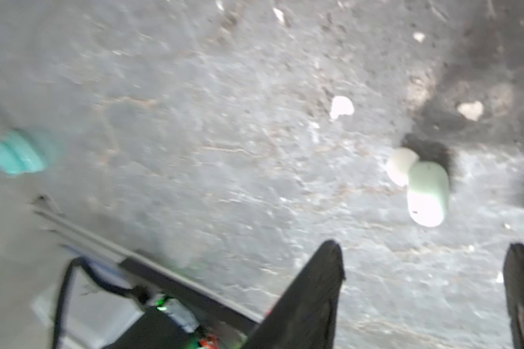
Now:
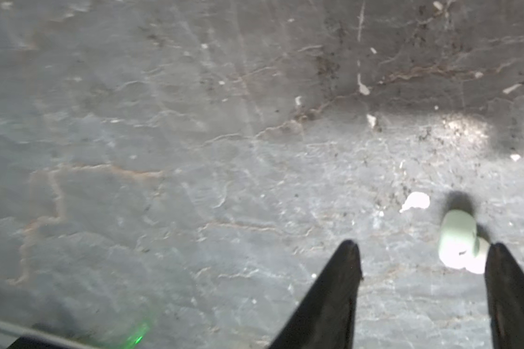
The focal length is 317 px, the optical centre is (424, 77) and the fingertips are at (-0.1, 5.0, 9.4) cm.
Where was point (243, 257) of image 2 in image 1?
[230, 181]
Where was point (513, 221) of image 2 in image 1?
[438, 123]
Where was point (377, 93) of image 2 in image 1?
out of view
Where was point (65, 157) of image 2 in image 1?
[102, 92]
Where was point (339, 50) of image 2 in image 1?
out of view
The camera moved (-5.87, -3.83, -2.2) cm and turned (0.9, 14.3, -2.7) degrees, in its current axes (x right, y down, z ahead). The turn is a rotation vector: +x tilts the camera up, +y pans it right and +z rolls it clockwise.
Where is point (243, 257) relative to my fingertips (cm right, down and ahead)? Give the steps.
Match in image 1: (230, 181)
Lens distortion: small
With the camera's turn undone = (230, 181) rotated by (-0.9, -14.3, 2.7) degrees = (90, 197)
Disparity in x = 90 − 243 = -153 px
Pixels from centre = 90 − 424 = -334 px
Depth = (focal length × move right − pixels from centre × move ahead) / disparity = (317 × (-5.87) − (-334) × (-2.2)) / (-153) = (-1860.79 − 734.8) / (-153) = -2595.59 / (-153) = 17.0 cm
Right of the camera ≈ -9.7 cm
Down from the camera ≈ 9.1 cm
From the fingertips = (right, down, depth) − fingertips = (-9.7, 9.1, 17.0) − (-0.1, 5.0, 9.4) = (-9.6, 4.1, 7.6) cm
Would closing now pinch that exact spot? no
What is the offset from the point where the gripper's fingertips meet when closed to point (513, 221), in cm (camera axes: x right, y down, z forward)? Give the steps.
Match in image 1: (438, 123)
Lens distortion: small
With the camera's turn undone = (438, 123) rotated by (-0.9, -14.3, 2.7) degrees = (356, 128)
Disparity in x = 356 − 513 = -157 px
Pixels from centre = 356 − 424 = -68 px
Depth = (focal length × move right − pixels from centre × move ahead) / disparity = (317 × (-5.87) − (-68) × (-2.2)) / (-157) = (-1860.79 − 149.6) / (-157) = -2010.39 / (-157) = 12.8 cm
Right of the camera ≈ 3.6 cm
Down from the camera ≈ 5.5 cm
From the fingertips = (right, down, depth) − fingertips = (3.6, 5.5, 12.8) − (-0.1, 5.0, 9.4) = (3.7, 0.5, 3.4) cm
Would closing now pinch that exact spot? no
